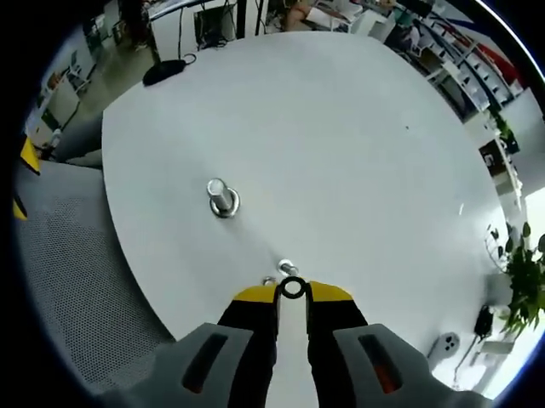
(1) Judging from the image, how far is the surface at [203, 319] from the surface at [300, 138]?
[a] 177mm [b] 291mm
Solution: [b] 291mm
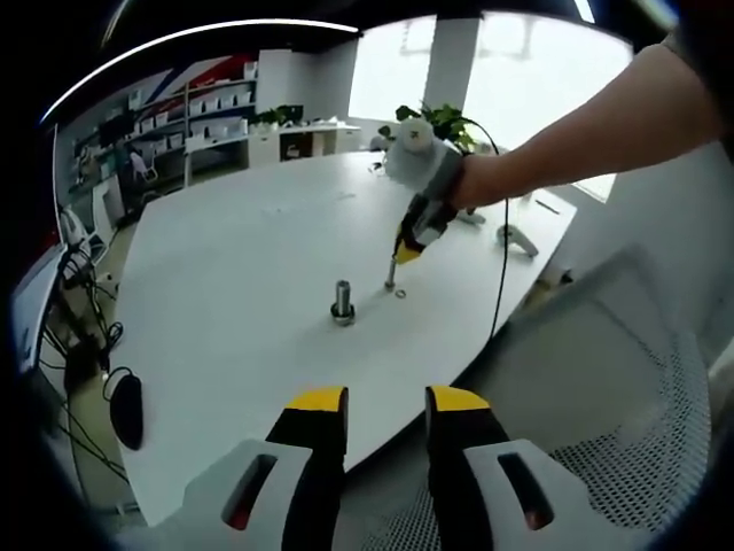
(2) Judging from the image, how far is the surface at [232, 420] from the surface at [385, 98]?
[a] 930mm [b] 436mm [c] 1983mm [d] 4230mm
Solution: [d] 4230mm
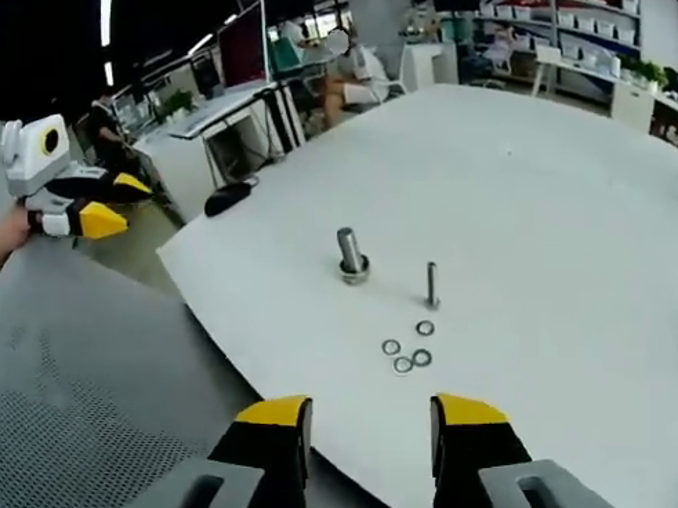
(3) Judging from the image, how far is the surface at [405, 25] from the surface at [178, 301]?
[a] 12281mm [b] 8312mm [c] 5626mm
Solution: [c] 5626mm
